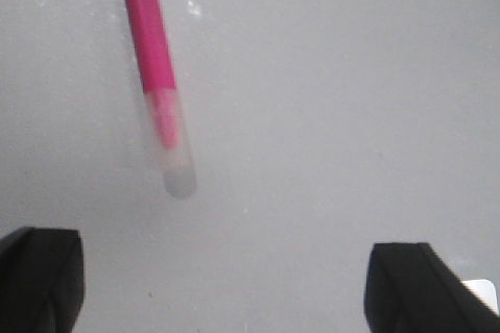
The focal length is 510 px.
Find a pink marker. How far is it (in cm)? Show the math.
Pixel: (144, 13)
Edges: (137, 64), (170, 57)
Size in the image = √((170 − 137)² + (64 − 57)²) = 34 px
Actual size ≈ 1.5 cm
Distance = focal length × actual size ÷ size in the image = 510 × 1.5 ÷ 34 = 22.5 cm
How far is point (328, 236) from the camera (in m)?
0.235
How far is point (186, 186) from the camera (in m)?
0.235
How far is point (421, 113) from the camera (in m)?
0.243
